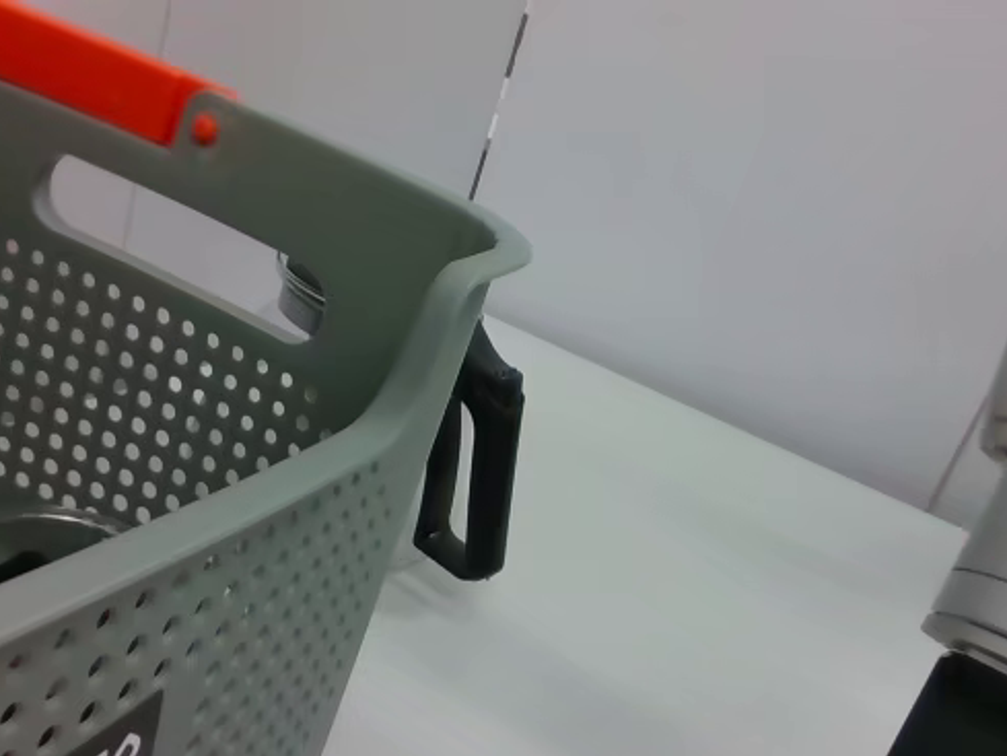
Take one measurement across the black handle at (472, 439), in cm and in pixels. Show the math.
True size ≈ 10.4 cm
Endpoints: (456, 575), (485, 331)
Size in the image = sqrt((485 - 456)^2 + (575 - 331)^2) = 246 px
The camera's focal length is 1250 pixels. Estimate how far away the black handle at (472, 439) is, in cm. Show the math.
Distance from the camera = focal length * true size / size in the image = 1250 * 10.4 / 246 = 52.8 cm
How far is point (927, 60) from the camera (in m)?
0.815
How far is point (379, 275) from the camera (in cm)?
37.9
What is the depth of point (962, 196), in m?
0.832
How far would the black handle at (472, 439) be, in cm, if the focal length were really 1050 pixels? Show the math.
Distance from the camera = focal length * true size / size in the image = 1050 * 10.4 / 246 = 44.4 cm
